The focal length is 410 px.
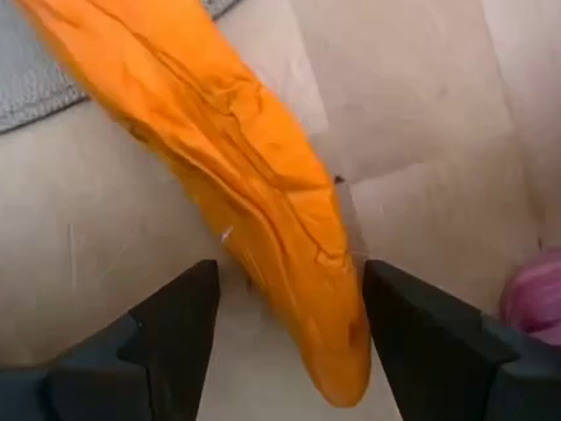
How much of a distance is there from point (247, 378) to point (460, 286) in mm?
62

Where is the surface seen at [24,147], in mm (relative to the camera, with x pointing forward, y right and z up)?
(103, -66, 16)

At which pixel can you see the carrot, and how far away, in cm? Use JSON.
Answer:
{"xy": [233, 197], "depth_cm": 8.5}

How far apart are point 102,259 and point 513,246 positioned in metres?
0.11

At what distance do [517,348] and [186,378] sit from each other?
55 mm

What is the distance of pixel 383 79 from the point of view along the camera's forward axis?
0.11 metres

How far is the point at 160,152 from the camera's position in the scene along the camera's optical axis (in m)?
0.09

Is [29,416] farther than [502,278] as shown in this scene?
No

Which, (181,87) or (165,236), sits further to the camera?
(165,236)

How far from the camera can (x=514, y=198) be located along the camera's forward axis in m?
0.11

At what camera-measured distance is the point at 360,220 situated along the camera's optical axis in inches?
4.34

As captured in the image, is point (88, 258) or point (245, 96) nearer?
point (245, 96)

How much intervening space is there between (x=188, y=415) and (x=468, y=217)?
85 mm

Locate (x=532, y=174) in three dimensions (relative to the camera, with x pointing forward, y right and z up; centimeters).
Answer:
(11.3, 6.7, 1.0)

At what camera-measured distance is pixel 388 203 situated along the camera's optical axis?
0.11 meters

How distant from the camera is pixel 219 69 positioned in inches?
3.19

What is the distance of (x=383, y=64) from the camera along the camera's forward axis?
0.355 feet

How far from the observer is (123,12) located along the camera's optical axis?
0.248 ft
